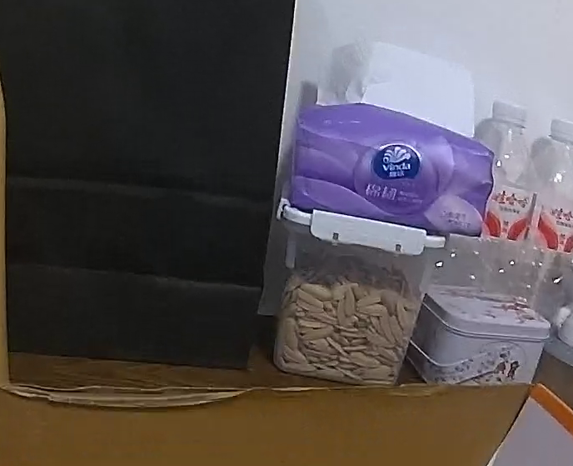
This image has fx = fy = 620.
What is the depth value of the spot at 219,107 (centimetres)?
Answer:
Around 40.2 cm.
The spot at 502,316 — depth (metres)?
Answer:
I'd estimate 0.474 m.
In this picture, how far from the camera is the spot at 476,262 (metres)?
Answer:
0.540 m or so.
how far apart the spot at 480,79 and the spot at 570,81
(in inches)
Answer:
Straight line: 4.2 in.
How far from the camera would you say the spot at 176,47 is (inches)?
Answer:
Estimated at 15.4 in.
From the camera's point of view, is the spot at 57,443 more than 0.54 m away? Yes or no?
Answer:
no
